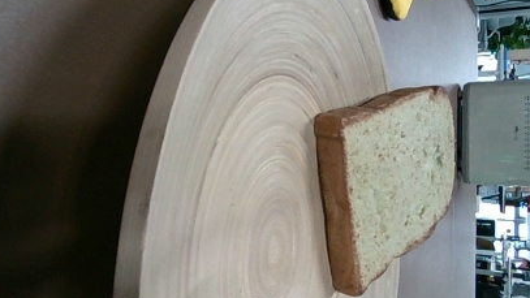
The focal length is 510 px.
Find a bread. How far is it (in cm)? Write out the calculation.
Pixel: (387, 149)
Opposite edges: (381, 95), (399, 256)
Apparent span = √((399 − 381)² + (256 − 95)²) = 162 px
True span ≈ 10.9 cm
Depth = focal length × true span / apparent span = 510 × 10.9 / 162 = 34.3 cm
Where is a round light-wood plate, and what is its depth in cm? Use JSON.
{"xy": [276, 44], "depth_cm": 23.7}
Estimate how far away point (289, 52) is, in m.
0.25
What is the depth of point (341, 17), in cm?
28.4
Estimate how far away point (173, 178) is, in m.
0.15
